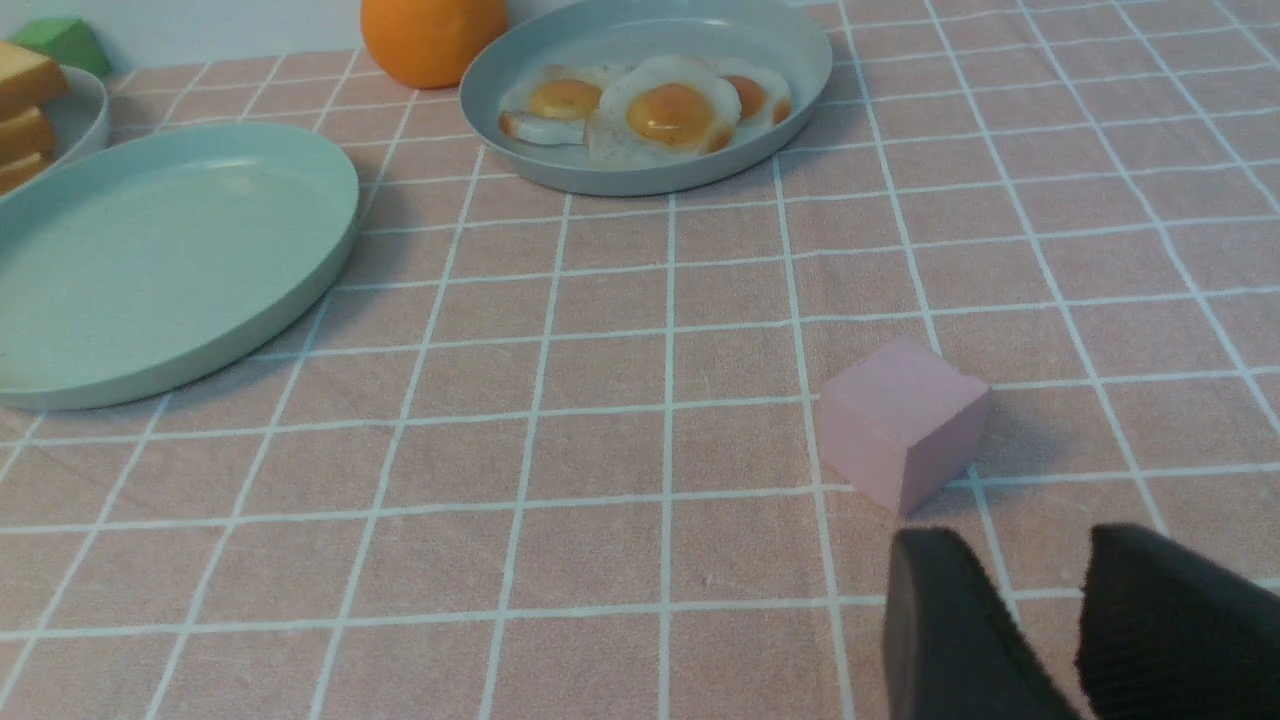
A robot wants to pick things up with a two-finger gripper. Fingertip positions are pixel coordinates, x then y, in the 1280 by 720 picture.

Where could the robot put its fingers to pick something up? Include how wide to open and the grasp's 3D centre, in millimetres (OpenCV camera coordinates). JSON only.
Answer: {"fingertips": [[767, 458], [1035, 459]], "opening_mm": 81, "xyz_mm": [75, 26, 283]}

